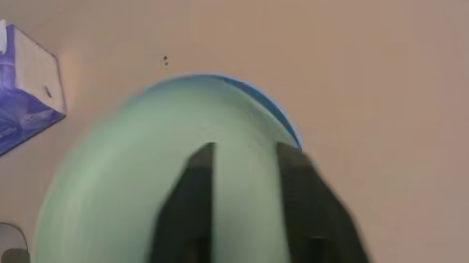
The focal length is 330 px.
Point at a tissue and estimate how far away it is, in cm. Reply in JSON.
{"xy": [11, 97], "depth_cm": 29.7}
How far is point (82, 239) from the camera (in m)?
0.216
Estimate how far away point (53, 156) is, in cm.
32.6
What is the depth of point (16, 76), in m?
0.302
